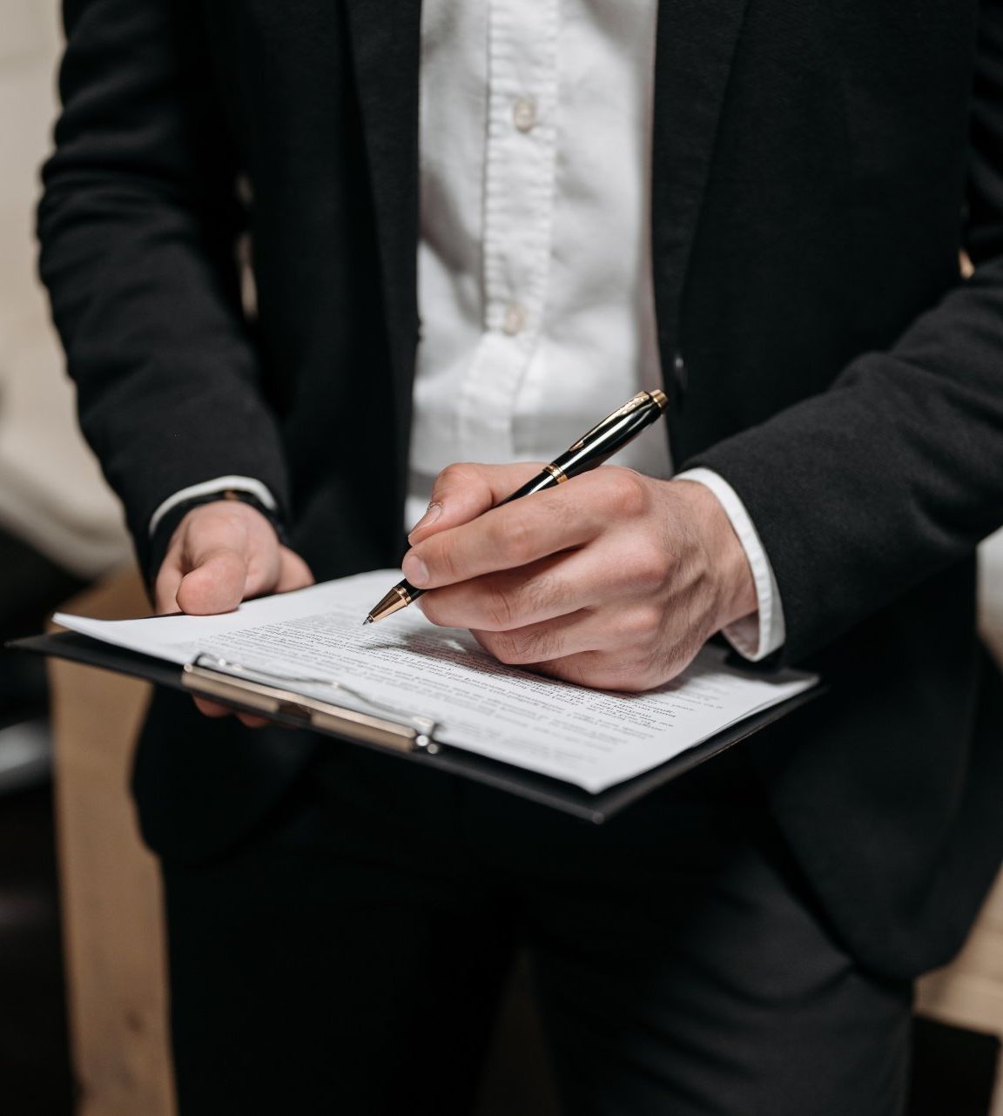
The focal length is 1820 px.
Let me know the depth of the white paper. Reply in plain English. 25.5 in.
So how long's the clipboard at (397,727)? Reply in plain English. Probably 10.5 in.
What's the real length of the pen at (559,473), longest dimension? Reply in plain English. 5.6 in.
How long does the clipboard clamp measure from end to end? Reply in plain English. Estimated 3.5 in.
